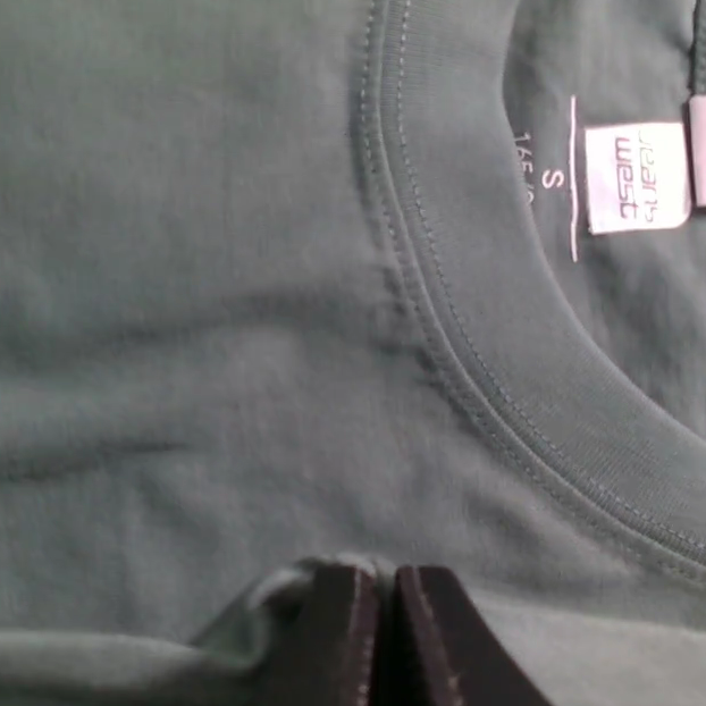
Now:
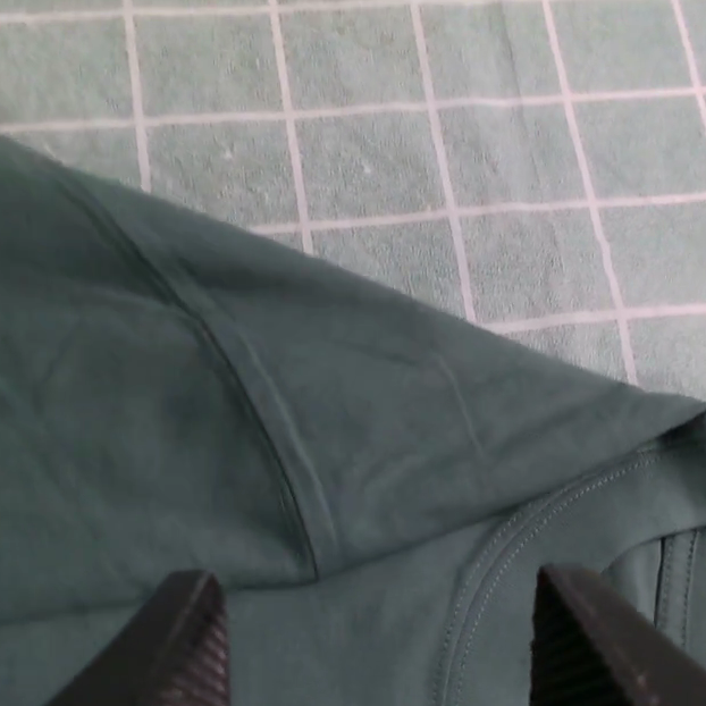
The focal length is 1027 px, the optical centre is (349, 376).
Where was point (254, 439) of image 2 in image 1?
out of view
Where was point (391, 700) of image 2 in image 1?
[297, 6]
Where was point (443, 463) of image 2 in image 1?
out of view
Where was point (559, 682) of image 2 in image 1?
on the gripper
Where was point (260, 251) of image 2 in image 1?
out of view
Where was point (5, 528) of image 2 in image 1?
out of view
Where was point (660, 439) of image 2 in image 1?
out of view
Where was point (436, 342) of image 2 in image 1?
out of view
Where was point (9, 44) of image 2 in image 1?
out of view
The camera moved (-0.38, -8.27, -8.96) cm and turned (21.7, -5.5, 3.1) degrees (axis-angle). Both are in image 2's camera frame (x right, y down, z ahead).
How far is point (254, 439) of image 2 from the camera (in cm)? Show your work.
Same point in image 1: out of view, so can't triangulate
Estimated depth ~ 30.2 cm
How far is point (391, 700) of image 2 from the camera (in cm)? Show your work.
Same point in image 1: (297, 6)
Lens distortion: small
Corrected for the turn = (297, 6) rotated by (-21.7, 5.5, -3.1) degrees = (388, 411)
Shift in y = 411 - 700 = -289 px
Pixels from centre = 411 - 376 = 35 px
Depth = (focal length * move down - pixels from centre * move ahead) / shift = (1027 * (-8.27) - 35 * (-8.96)) / (-289) = (-8493.29 - (-313.6)) / (-289) = -8179.69 / (-289) = 28.3 cm
